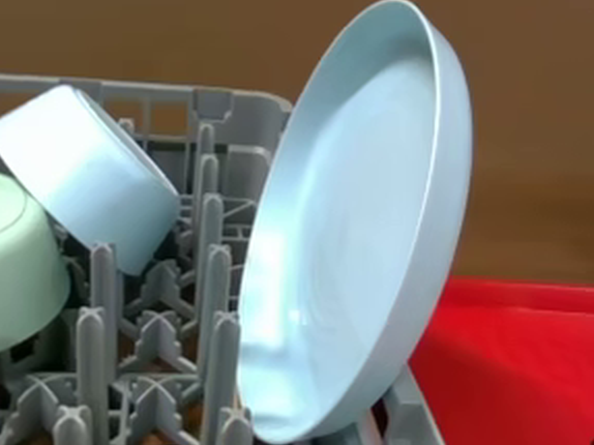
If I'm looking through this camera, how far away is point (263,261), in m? About 0.358 m.
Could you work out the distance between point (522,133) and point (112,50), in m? About 0.400 m.
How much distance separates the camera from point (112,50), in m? About 0.566 m.
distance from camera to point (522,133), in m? About 0.679 m.
